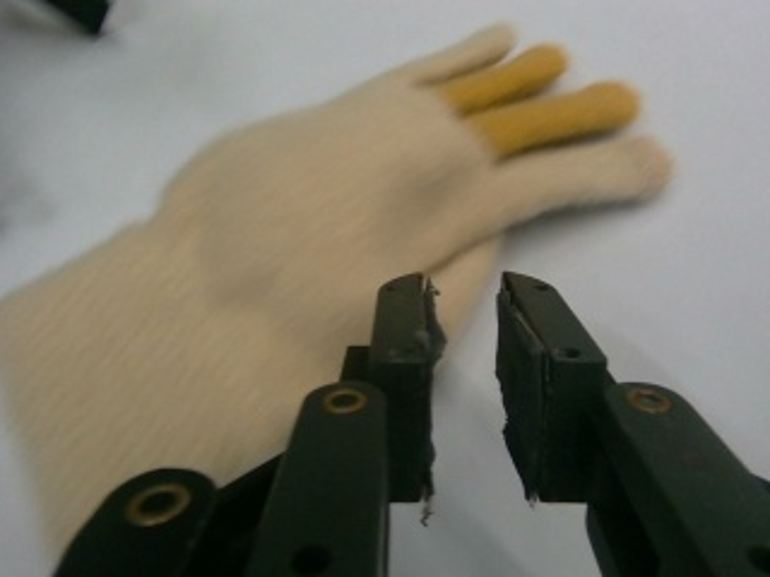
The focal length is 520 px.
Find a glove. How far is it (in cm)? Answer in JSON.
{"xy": [164, 347], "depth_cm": 12.5}
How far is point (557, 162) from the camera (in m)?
0.156
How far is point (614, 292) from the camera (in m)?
0.145
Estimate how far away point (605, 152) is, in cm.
16.0
